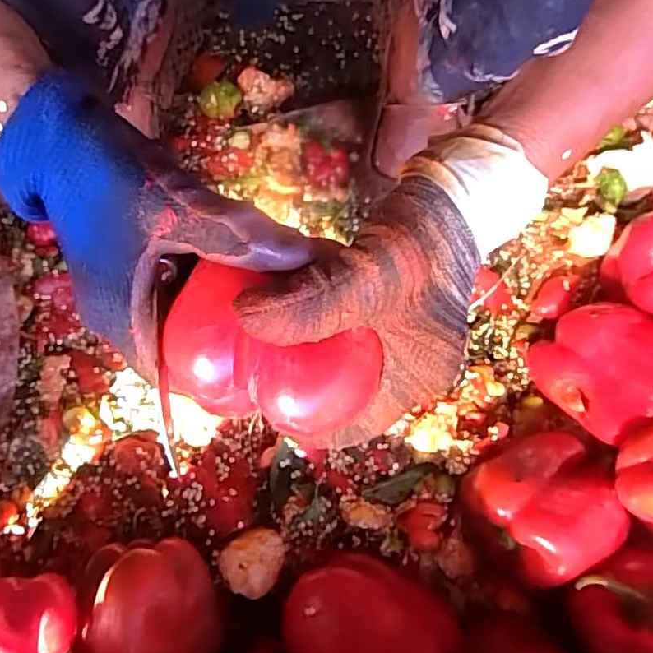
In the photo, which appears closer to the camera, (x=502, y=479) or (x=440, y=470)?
(x=502, y=479)

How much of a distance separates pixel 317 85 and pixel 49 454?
385 millimetres

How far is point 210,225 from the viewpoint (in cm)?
20.9

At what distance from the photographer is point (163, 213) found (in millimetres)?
212

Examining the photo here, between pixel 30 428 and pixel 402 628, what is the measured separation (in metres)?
0.292

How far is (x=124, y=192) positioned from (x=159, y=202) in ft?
0.050

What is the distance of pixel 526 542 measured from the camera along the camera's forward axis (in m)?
0.376

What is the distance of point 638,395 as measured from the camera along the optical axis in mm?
396

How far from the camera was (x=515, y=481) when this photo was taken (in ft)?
1.286

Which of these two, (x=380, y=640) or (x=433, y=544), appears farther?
(x=433, y=544)

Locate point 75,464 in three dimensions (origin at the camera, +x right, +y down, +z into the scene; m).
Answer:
(-0.188, 0.102, 0.418)

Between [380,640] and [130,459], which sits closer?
[380,640]

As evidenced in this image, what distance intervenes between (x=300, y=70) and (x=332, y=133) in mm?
93

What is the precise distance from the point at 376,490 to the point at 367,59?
0.386 m

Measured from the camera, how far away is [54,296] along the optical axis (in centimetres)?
44.6

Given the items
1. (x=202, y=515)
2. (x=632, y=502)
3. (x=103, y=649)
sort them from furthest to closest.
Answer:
(x=202, y=515) > (x=632, y=502) > (x=103, y=649)

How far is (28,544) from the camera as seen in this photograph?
397mm

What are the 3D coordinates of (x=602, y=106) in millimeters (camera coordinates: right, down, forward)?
(113, -92, 246)

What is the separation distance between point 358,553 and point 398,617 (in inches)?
1.95

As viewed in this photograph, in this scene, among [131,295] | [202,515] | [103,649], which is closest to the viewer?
[131,295]

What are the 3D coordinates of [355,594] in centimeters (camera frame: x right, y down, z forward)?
(1.7, 16.7, 36.8)

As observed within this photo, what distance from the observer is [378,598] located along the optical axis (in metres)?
0.369

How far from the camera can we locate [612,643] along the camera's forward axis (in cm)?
35.0
